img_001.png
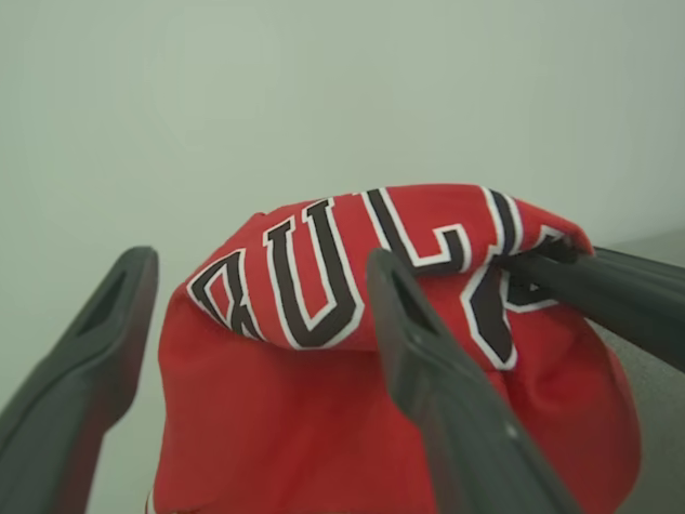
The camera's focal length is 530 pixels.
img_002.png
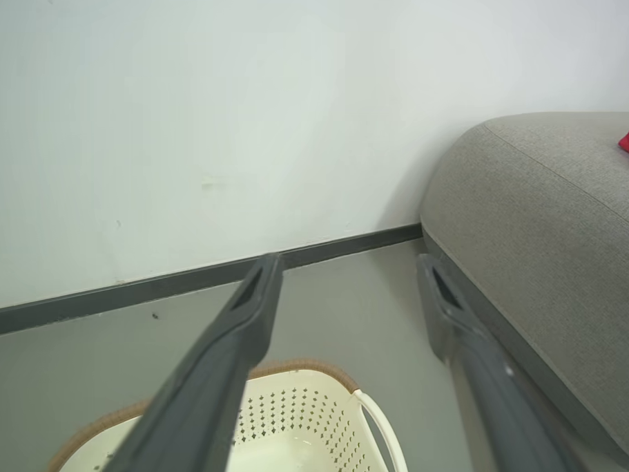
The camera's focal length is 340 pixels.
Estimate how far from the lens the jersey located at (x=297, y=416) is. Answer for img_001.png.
16.3 centimeters
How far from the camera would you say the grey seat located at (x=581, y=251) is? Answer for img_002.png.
38.9 centimeters
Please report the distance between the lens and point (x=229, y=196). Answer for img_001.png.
50.2 centimeters
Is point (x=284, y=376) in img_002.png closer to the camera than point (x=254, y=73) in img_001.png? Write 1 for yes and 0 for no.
1
